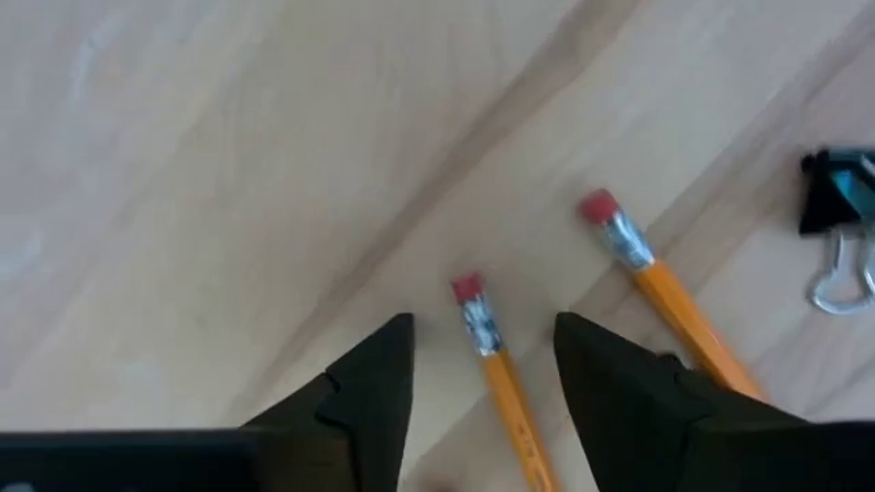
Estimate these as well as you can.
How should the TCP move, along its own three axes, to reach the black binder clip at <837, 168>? Right by 8.3 cm, then up by 3.9 cm, then forward by 0.7 cm
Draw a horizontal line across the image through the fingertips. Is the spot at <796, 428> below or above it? Below
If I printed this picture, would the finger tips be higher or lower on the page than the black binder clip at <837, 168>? Lower
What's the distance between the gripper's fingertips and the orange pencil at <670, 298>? 4.6 cm
